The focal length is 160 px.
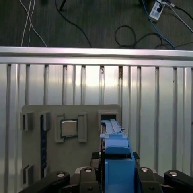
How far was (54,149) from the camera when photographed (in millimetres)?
333

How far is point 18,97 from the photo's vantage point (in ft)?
1.14

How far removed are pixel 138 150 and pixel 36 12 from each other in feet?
4.17

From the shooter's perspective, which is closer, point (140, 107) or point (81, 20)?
point (140, 107)

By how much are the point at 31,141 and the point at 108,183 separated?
266 millimetres

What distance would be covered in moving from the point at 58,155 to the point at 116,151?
0.806ft

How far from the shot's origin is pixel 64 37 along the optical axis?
3.951 feet

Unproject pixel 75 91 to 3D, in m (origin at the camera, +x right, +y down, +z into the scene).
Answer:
(-0.044, -0.010, 0.346)

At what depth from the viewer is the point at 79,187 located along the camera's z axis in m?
0.10

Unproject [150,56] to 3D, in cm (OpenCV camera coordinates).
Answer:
(11.9, -8.7, 34.6)

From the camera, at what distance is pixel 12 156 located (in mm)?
344

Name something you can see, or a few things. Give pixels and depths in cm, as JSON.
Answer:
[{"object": "processor chip", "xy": [68, 129], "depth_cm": 32.4}, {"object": "blue memory stick", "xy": [43, 140], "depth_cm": 31.8}]

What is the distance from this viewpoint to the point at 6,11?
1.23 metres

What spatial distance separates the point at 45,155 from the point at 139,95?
0.23m

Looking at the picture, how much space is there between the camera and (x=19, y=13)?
1227 mm

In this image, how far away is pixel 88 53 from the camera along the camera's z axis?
34.6 centimetres

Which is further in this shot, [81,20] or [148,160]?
[81,20]
